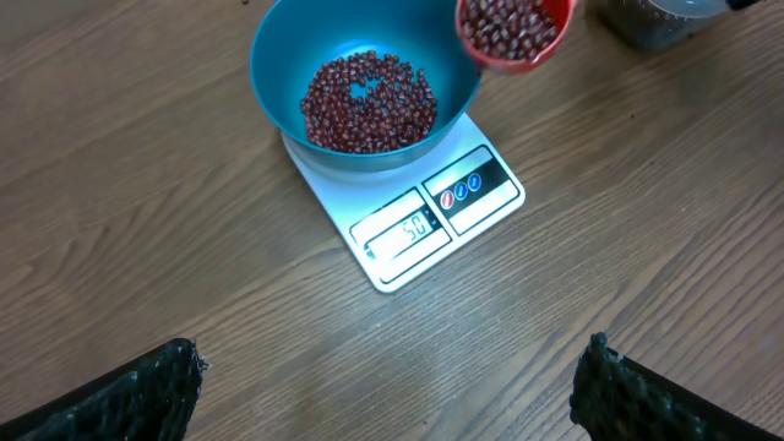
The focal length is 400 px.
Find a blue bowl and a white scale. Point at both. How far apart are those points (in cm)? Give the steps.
Blue bowl: pixel (314, 31), depth ≈ 32.7 cm
White scale: pixel (409, 212), depth ≈ 33.1 cm
Difference in the image plane ≈ 16.9 cm
Depth difference = 33.1 - 32.7 = 0.4 cm
Distance = √(difference in the image plane² + depth difference²) = √(16.9² + 0.4²) = 16.9 cm
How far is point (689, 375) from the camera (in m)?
0.307
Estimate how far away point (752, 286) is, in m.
0.328
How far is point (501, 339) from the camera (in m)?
0.317
